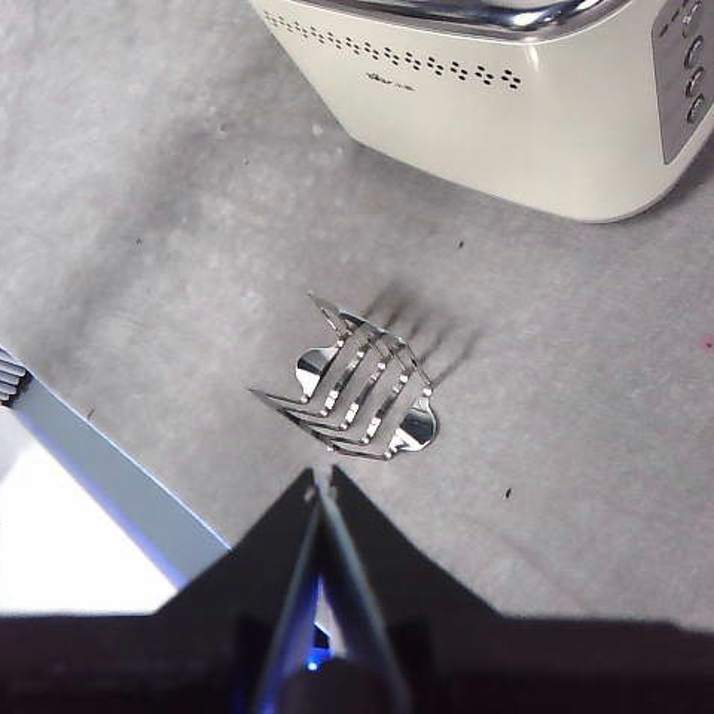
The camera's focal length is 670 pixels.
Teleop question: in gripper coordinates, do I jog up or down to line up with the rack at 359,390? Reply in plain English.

It's down.

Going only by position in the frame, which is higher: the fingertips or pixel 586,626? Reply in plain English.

In the frame, the fingertips appear higher than pixel 586,626.

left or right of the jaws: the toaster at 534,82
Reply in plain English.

Right!

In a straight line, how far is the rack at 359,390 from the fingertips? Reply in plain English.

12.8 inches.

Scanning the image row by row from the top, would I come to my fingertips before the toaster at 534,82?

No.

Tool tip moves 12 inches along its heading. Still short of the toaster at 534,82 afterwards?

no

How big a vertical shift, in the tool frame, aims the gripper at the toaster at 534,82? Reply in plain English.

3.0 inches up.

